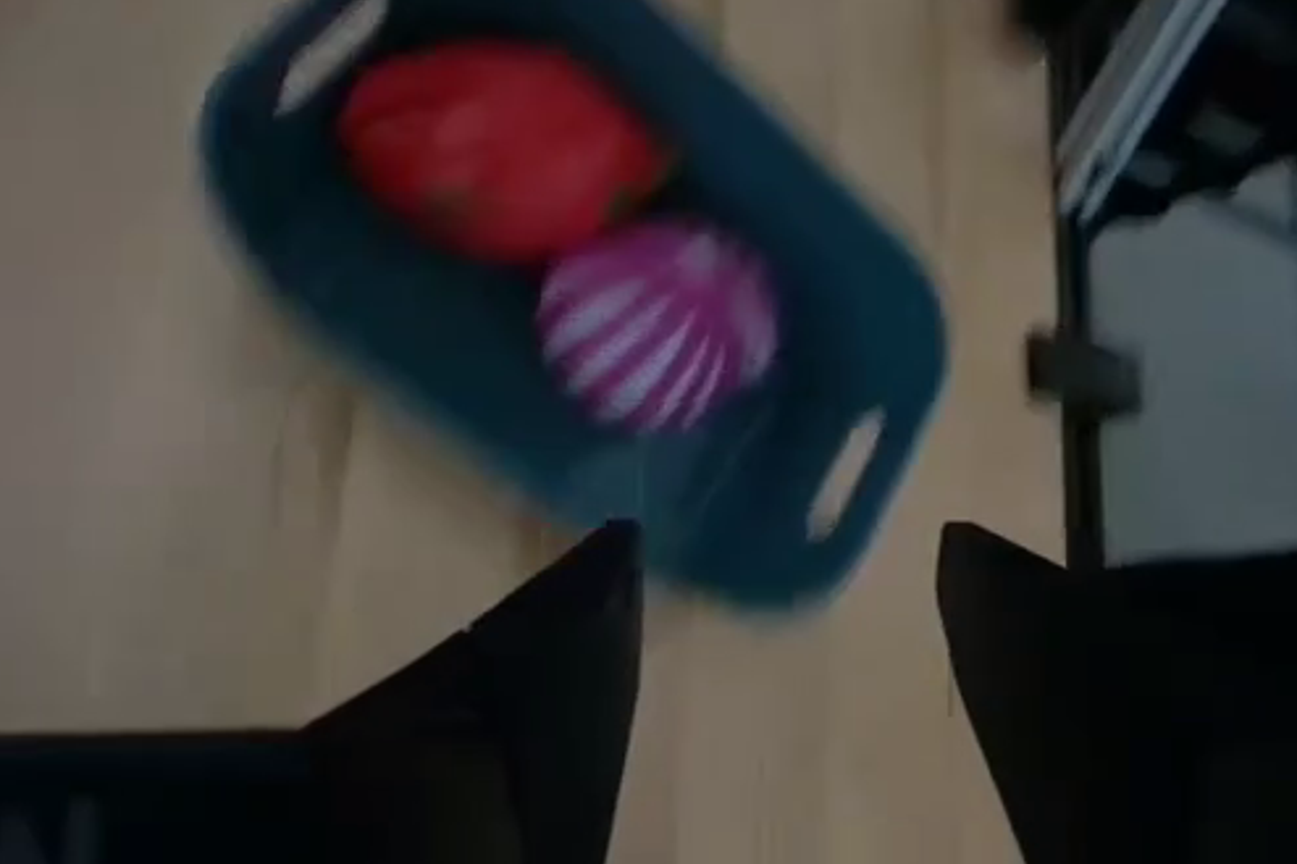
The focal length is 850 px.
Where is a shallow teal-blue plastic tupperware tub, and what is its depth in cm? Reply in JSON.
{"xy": [426, 316], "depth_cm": 20.9}
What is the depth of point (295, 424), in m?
0.193
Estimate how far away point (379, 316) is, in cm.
20.4
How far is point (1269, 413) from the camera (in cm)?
177.8
